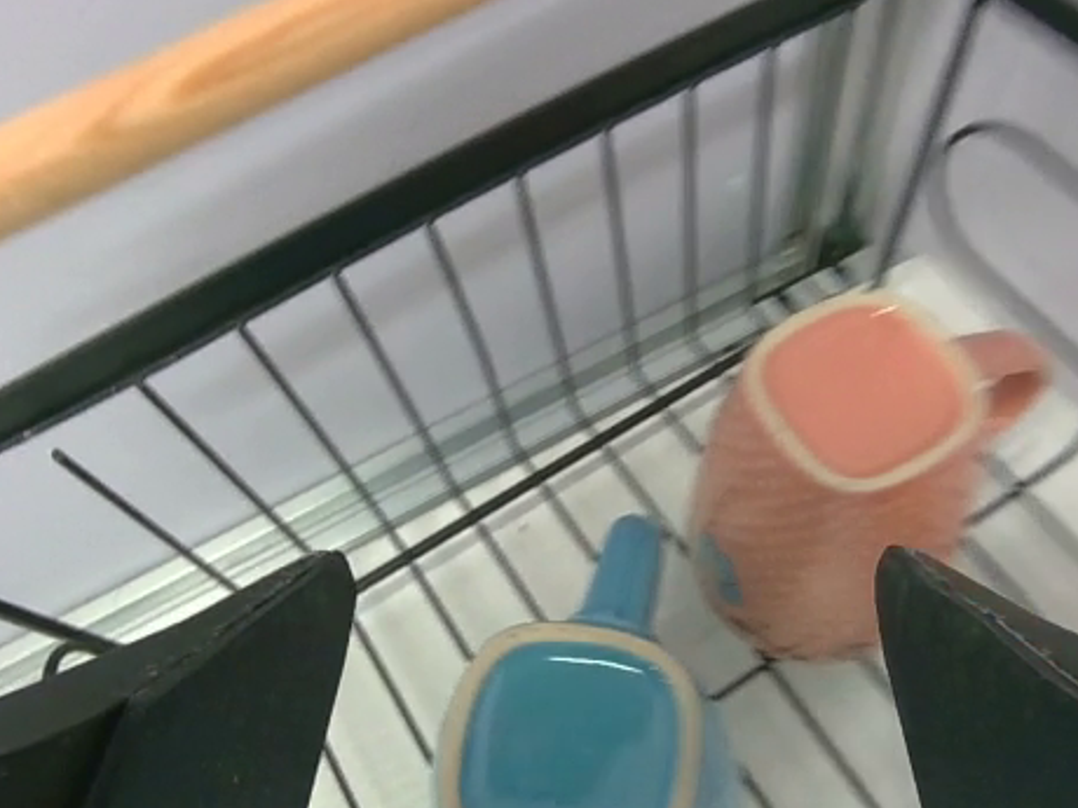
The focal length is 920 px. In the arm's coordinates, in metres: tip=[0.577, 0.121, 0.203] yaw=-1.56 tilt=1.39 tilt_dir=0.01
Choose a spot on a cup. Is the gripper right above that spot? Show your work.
Cup: at (589, 799)
Spot straight below the gripper: (614, 660)
Offset right in the picture ≈ -0.005 m
Offset up in the picture ≈ -0.027 m
Picture right, in the arm's axes = (cos(yaw), sin(yaw)) = (cos(-1.56), sin(-1.56)) = (0.011, -1.000)
Picture up, in the arm's axes = (-sin(yaw), cos(yaw)) = (1.000, 0.011)
Move = offset right × picture right + offset up × picture up = -0.005 × (0.011, -1.000) + (-0.027) × (1.000, 0.011) = (-0.027, 0.005) m
Goal = tip + move = (0.577, 0.121) + (-0.027, 0.005) = (0.550, 0.126) m
Length of the move = √((-0.027)² + 0.005²) = 0.027 m
Lined up (within 0.02 m)? 0.027 ≥ 0.02, so no
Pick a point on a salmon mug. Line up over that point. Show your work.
Salmon mug: at (856, 420)
Spot straight below the gripper: (614, 660)
Offset right in the picture ≈ 0.055 m
Offset up in the picture ≈ 0.054 m
Picture right, in the arm's axes = (cos(yaw), sin(yaw)) = (cos(-1.56), sin(-1.56)) = (0.011, -1.000)
Picture up, in the arm's axes = (-sin(yaw), cos(yaw)) = (1.000, 0.011)
Move = offset right × picture right + offset up × picture up = 0.055 × (0.011, -1.000) + 0.054 × (1.000, 0.011) = (0.055, -0.054) m
Goal = tip + move = (0.577, 0.121) + (0.055, -0.054) = (0.632, 0.067) m
Length of the move = √(0.055² + (-0.054)²) = 0.077 m
Lined up already (within 0.02 m)? 0.077 ≥ 0.02, so no
